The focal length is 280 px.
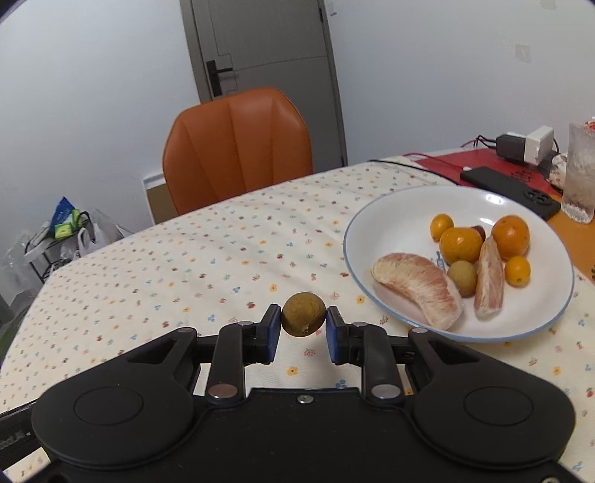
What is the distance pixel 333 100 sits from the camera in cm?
171.1

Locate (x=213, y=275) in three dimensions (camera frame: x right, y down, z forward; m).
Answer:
(-0.099, 0.032, 0.286)

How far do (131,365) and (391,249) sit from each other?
9.31 inches

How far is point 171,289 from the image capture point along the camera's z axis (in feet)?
0.896

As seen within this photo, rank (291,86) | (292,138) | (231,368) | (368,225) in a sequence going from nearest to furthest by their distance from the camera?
1. (231,368)
2. (368,225)
3. (292,138)
4. (291,86)

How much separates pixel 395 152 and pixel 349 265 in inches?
51.98

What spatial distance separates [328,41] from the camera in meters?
1.464

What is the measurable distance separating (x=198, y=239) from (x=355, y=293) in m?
0.226

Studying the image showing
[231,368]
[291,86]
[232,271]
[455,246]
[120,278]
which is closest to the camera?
[231,368]

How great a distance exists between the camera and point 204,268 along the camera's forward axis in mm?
299

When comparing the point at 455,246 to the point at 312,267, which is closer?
the point at 455,246

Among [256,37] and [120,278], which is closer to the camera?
[120,278]

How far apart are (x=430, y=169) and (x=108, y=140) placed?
1.834m

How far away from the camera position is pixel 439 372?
61 mm

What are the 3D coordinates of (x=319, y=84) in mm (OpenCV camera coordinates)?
(97, -1068, 1624)

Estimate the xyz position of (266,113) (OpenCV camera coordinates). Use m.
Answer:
(-0.125, -0.424, 0.817)

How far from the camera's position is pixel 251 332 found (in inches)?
4.00

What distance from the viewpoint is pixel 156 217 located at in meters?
1.612

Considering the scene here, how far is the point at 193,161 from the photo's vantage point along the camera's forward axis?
0.822m

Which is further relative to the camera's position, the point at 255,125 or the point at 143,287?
the point at 255,125

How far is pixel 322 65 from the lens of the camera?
1.559 metres

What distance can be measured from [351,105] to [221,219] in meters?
1.515

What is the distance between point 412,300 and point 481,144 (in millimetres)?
554
